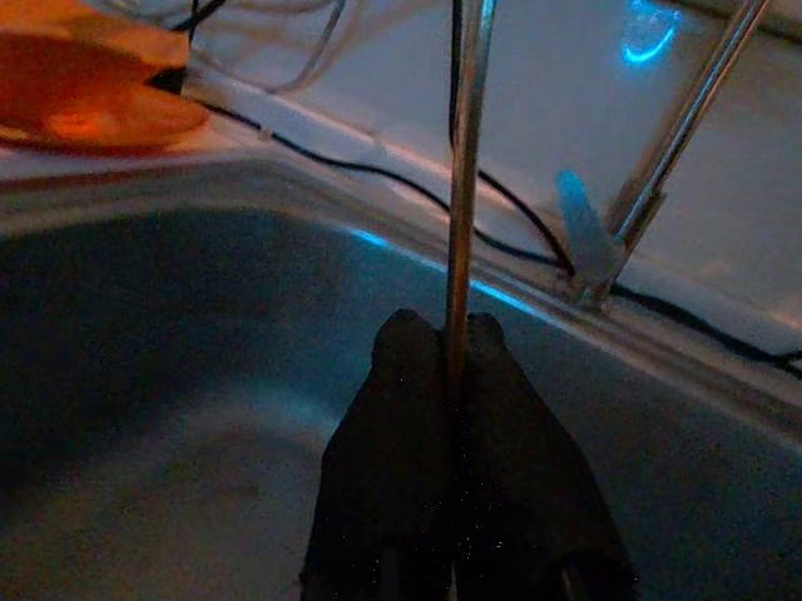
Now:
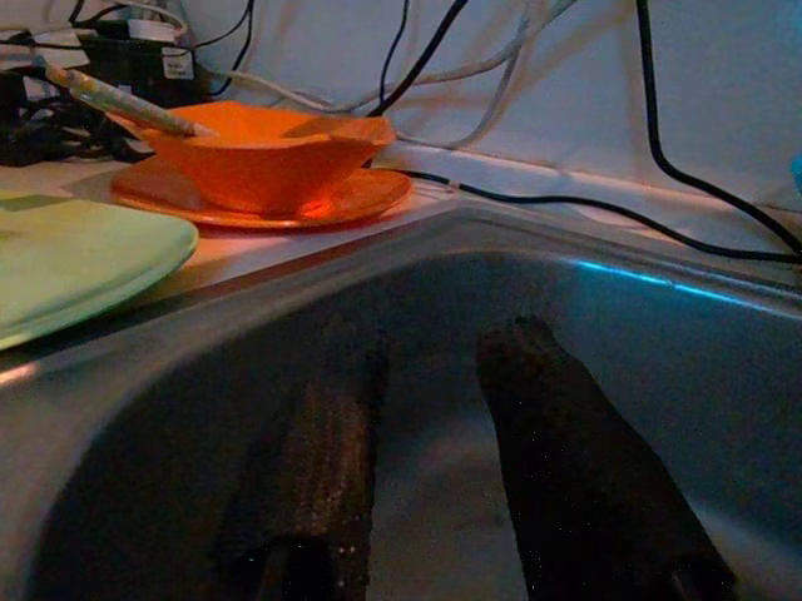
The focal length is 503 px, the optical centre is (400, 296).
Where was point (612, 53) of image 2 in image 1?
[439, 30]
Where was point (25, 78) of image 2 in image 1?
out of view
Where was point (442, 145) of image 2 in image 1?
[263, 87]
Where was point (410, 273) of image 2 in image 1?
[175, 221]
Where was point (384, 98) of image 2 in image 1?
[196, 12]
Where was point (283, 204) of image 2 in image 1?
[21, 109]
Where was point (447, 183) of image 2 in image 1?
[260, 129]
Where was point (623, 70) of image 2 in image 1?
[446, 51]
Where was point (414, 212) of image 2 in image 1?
[203, 153]
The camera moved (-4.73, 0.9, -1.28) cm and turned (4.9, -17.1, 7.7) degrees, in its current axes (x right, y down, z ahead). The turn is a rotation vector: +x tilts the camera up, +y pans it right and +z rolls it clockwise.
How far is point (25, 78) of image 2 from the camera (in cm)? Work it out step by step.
In image 1: out of view, so can't triangulate
Estimated depth: about 56.5 cm
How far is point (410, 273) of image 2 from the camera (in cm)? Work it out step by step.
In image 1: (175, 221)
Lens distortion: small
With the camera's turn undone = (175, 221) rotated by (-4.9, 17.1, -7.7) degrees = (334, 287)
Parallax in x = 334 - 410 = -76 px
Pixels from centre = 334 - 400 = -66 px
Depth = (focal length * move right - pixels from centre * move ahead) / parallax = (503 * (-4.73) - (-66) * (-1.28)) / (-76) = (-2379.19 - 84.48) / (-76) = -2463.67 / (-76) = 32.4 cm
